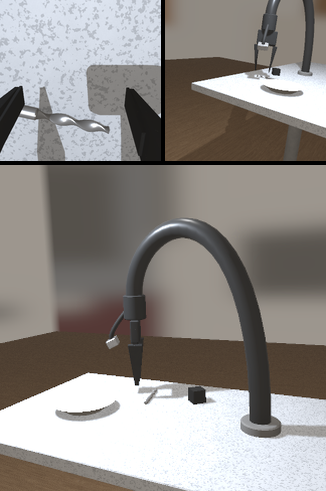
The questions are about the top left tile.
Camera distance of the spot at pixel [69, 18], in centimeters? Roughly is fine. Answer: Looks like 15 cm.
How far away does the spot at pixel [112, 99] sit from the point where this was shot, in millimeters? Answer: The depth is 175 mm.
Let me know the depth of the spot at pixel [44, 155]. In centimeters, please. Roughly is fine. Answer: Close to 20 cm.
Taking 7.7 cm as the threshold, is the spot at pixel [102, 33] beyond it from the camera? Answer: Yes.
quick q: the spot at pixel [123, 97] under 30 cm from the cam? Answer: Yes.
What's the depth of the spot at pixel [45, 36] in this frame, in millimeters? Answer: That's 152 mm.
